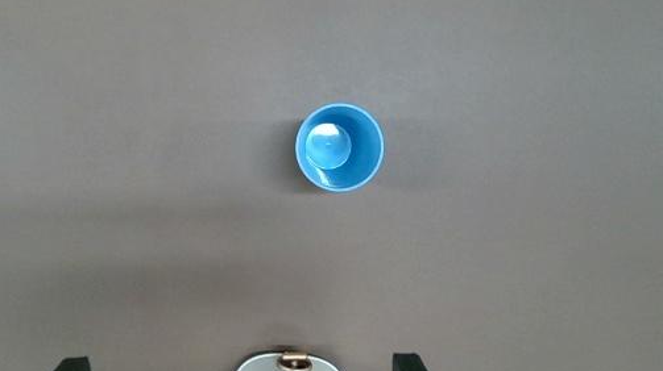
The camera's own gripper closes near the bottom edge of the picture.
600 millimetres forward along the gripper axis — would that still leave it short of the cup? no
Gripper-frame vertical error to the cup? 55 millimetres up
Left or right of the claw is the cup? right
